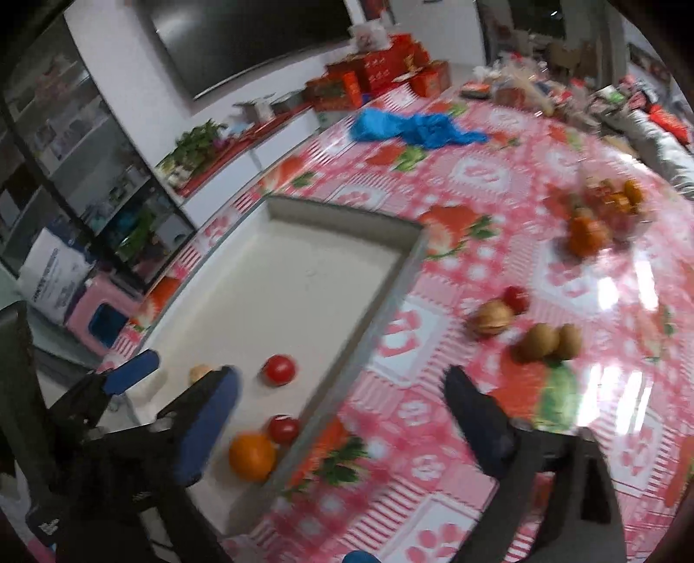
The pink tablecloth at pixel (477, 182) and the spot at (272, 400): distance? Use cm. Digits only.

32.4

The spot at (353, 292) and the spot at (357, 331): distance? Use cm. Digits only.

3.8

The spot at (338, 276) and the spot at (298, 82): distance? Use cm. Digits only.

228.2

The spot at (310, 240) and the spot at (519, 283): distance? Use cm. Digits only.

21.3

